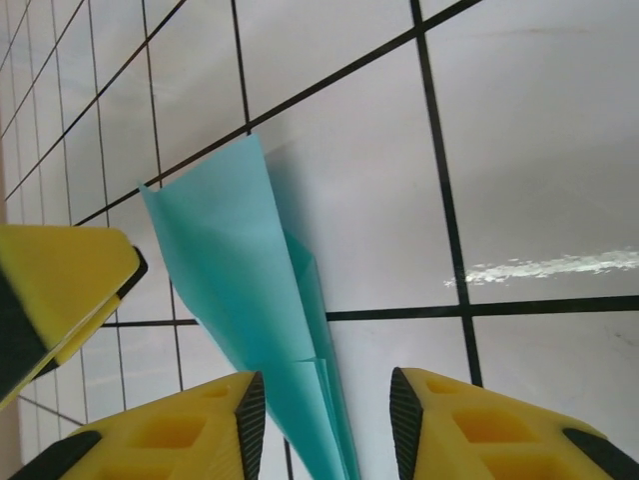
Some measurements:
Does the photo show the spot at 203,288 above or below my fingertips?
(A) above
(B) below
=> A
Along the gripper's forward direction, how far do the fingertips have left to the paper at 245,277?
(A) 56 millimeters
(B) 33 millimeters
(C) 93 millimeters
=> C
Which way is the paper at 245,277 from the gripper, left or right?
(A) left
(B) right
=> A
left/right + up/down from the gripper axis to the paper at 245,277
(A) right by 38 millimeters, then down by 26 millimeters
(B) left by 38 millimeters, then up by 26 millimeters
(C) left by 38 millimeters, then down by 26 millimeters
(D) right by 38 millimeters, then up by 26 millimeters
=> C
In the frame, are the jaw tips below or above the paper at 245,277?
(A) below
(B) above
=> A
